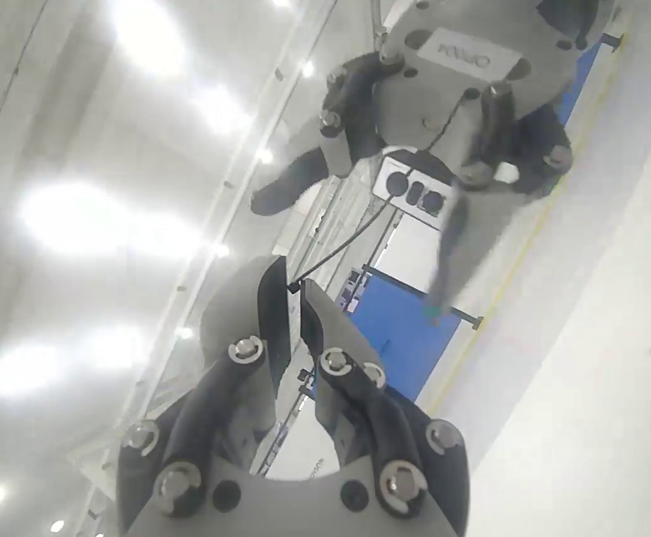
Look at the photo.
(1) depth check: pixel (297, 468) beyond pixel (528, 344)?
Solution: yes
(2) Work out how far pixel (619, 261) is from the camera's viewpoint. (in m)
Solution: 0.46
(3) Any idea how far pixel (14, 461) is from pixel (354, 1) (m)?
Solution: 8.44
(4) is pixel (354, 1) further away than 8 meters from cam
Solution: no
(5) Need the camera-distance difference: pixel (98, 461) minus pixel (87, 169). (in m)
Solution: 1.15
(6) What is the depth value of pixel (14, 461) (m)?
Solution: 3.17
(7) how far away is pixel (87, 169) from pixel (98, 461)
(in m)
Solution: 4.54
